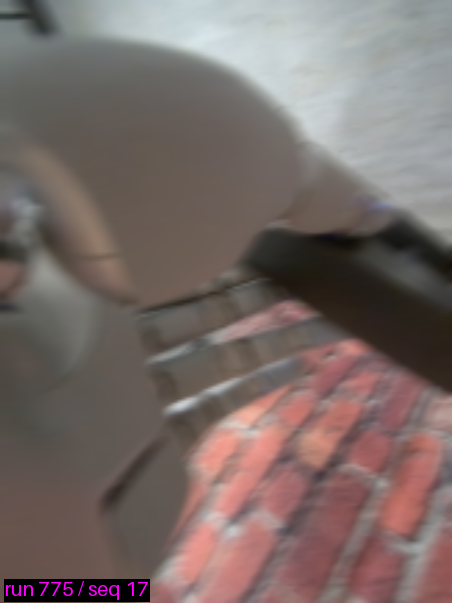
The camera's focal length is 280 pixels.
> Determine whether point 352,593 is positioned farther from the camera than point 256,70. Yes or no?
no
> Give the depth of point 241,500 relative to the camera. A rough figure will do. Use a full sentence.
The z-distance from the camera to point 241,500 is 47 cm.
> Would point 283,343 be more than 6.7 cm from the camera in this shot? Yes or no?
yes
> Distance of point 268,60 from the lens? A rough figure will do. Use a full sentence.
Point 268,60 lies at roughly 71 cm from the camera.
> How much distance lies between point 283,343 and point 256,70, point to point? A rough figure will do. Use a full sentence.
The straight-line distance between point 283,343 and point 256,70 is 88 cm.
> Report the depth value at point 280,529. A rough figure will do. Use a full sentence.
The distance from the camera to point 280,529 is 43 cm.
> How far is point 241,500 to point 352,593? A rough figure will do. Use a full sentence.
The direct distance between point 241,500 and point 352,593 works out to 17 cm.
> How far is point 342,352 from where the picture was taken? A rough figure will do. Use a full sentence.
Seen from the camera, point 342,352 lies at a depth of 74 cm.
